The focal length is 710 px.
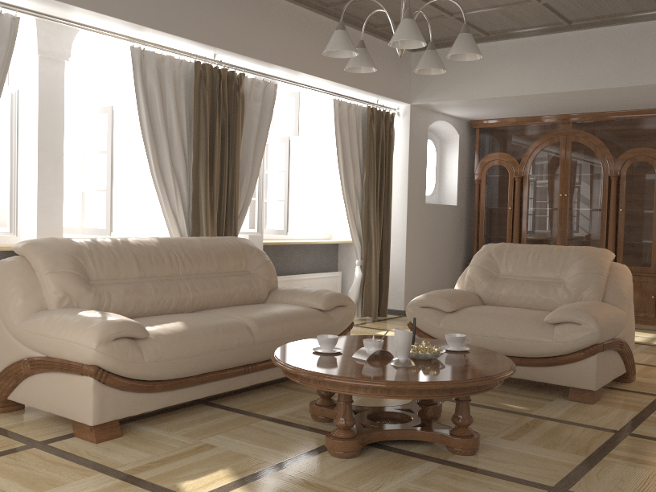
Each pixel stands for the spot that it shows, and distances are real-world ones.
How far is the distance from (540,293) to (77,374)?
3053 mm

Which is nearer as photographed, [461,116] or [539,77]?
[539,77]

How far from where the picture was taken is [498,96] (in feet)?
23.4

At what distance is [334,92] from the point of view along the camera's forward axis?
7.08m

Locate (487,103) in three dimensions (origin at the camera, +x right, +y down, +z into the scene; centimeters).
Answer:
(168, -150, 752)

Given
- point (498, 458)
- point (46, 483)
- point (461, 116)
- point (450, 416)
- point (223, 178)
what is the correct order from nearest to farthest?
point (46, 483) → point (498, 458) → point (450, 416) → point (223, 178) → point (461, 116)

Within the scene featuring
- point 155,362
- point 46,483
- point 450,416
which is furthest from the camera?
point 450,416

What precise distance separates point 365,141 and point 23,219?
143 inches

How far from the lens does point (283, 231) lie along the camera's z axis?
6.66 metres

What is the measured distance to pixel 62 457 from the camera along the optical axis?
302 centimetres

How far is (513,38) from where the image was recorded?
23.0 feet

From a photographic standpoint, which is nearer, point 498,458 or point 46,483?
point 46,483

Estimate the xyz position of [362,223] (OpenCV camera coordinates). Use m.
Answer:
(0.36, -0.23, 7.48)

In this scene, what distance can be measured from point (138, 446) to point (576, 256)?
3.15 m

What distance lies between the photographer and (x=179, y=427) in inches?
138

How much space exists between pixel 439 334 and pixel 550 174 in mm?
4266

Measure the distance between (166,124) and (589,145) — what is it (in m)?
4.97

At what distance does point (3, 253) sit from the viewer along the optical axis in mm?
4995

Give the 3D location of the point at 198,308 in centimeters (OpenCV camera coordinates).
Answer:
(-80, 38, 438)

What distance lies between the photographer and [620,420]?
3.84 meters

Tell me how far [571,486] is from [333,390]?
1.03 metres

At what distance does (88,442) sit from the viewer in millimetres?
3220

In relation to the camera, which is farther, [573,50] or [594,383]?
[573,50]
